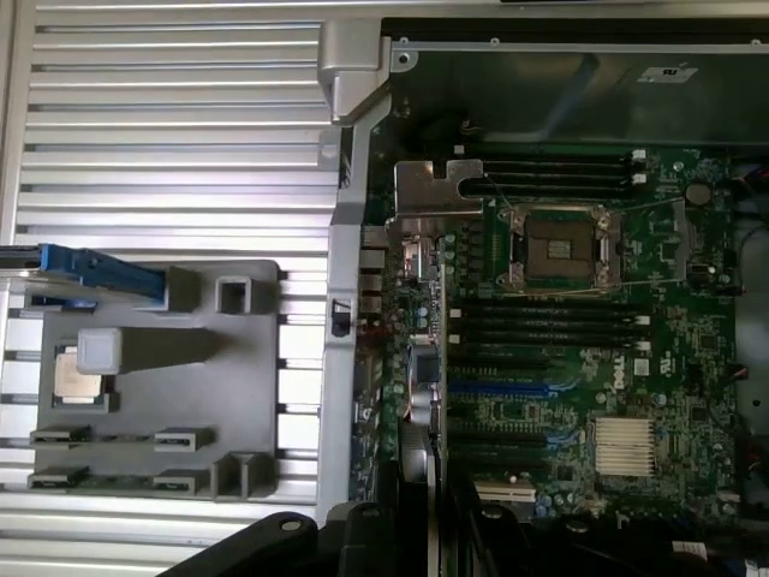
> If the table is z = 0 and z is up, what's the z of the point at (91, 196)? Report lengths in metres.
0.000 m
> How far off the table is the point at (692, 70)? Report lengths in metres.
0.120 m
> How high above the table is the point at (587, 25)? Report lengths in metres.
0.150 m
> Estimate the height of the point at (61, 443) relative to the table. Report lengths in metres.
0.035 m
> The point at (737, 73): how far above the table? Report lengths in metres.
0.118 m
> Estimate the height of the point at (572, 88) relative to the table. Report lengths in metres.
0.099 m
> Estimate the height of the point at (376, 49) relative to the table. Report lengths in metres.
0.164 m
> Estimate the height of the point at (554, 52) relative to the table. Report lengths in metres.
0.148 m
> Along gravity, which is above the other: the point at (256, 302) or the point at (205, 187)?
the point at (256, 302)
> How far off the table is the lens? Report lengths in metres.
0.408 m
